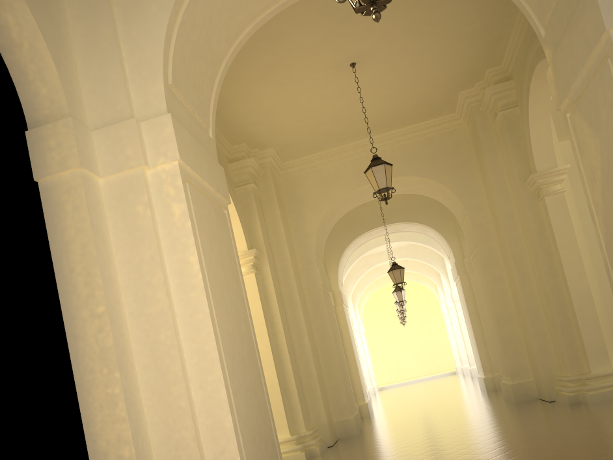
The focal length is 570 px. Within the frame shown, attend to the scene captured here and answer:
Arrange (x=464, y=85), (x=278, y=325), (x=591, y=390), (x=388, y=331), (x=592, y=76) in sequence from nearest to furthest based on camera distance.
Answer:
(x=592, y=76) → (x=591, y=390) → (x=278, y=325) → (x=464, y=85) → (x=388, y=331)

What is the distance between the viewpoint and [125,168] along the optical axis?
200 inches

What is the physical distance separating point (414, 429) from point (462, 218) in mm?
5223

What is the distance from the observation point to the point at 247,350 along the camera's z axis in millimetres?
5619

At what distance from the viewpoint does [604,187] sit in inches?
210

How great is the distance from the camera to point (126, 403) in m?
4.36

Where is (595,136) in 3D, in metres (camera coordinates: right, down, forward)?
(2.59, -0.82, 5.35)

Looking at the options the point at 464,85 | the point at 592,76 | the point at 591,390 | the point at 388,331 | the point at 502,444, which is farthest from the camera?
the point at 388,331

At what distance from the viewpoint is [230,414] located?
457cm

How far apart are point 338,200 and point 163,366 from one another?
9.51 m

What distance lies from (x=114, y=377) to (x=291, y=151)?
31.2 ft

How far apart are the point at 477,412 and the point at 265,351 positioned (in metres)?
4.81

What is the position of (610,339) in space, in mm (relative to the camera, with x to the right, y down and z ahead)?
(5605, 2011, 10347)

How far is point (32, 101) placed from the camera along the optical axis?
5.03 m

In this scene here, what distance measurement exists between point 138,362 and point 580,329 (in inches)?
331

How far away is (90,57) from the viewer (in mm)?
5401

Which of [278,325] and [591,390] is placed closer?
[591,390]

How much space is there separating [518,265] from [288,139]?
5483 millimetres

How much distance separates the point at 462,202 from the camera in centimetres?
1317

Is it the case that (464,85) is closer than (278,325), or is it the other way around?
(278,325)

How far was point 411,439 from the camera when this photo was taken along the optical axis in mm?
9992

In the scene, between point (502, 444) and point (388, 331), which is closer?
point (502, 444)

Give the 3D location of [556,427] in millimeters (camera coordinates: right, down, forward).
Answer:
(3664, 2865, 7996)
